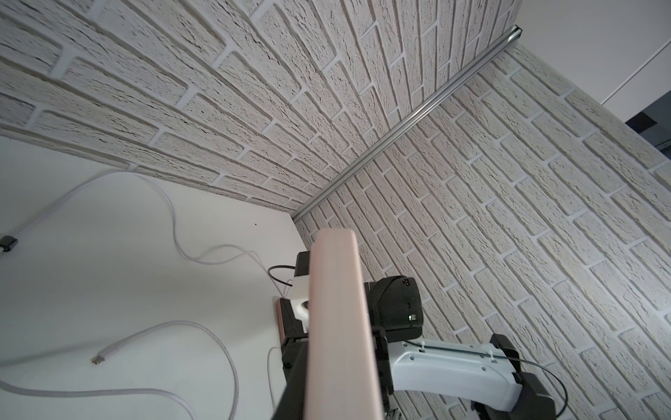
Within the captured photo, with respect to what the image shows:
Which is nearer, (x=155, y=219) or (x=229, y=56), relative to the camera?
(x=229, y=56)

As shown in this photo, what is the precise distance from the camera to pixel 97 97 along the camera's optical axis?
1.111 feet

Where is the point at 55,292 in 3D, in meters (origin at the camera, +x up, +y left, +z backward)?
(-0.083, 0.321, -0.275)

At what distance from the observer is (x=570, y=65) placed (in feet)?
2.196

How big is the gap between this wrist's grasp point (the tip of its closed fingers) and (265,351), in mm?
439

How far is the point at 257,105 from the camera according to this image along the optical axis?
477mm

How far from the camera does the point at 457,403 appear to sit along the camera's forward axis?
68.5 centimetres

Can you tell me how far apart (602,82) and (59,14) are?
3.657ft

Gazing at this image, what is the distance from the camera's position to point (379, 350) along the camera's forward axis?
238 millimetres

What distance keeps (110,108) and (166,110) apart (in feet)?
0.234

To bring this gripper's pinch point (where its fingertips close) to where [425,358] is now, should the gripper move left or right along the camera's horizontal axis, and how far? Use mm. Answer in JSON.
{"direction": "right", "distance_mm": 124}

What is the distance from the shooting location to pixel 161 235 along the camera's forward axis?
42.3cm

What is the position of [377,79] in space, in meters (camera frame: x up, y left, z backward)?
(0.320, -0.118, -0.590)

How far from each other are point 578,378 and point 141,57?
3.560 feet

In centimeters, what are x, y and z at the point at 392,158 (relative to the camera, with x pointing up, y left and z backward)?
(19.4, -21.9, -83.7)

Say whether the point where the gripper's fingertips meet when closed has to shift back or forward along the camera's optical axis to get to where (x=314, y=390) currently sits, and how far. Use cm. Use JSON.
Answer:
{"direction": "back", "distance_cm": 4.2}

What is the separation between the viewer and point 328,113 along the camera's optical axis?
59.6cm

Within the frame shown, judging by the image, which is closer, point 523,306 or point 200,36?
point 200,36

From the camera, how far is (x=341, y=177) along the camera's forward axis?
0.876 metres

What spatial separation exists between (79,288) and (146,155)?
0.801 ft

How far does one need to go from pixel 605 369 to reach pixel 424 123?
762mm

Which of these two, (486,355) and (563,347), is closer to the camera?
(486,355)

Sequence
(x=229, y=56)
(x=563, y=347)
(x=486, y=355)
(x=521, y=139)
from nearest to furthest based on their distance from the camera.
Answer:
(x=486, y=355)
(x=229, y=56)
(x=563, y=347)
(x=521, y=139)

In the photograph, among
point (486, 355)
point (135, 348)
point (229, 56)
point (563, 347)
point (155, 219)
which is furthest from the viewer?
point (563, 347)

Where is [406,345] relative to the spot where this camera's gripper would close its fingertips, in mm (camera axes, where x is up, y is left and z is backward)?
(-109, -100, -215)

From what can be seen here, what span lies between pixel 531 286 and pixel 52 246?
0.970 meters

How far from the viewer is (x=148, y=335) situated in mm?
324
